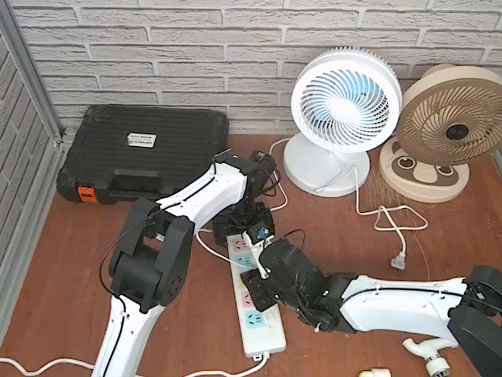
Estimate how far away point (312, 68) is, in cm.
90.1
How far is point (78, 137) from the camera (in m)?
1.125
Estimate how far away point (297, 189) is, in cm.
110.7
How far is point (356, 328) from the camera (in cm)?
64.1
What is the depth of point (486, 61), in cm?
109.0
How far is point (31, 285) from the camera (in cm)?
96.7
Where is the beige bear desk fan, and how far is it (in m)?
(453, 117), 0.918 m
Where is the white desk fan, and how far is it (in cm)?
(346, 102), 90.4 cm
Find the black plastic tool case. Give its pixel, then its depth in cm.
(117, 154), 109.9 cm
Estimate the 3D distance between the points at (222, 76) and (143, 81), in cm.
20.1
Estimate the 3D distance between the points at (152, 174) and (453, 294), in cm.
71.0
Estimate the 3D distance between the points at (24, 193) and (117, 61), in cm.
39.6
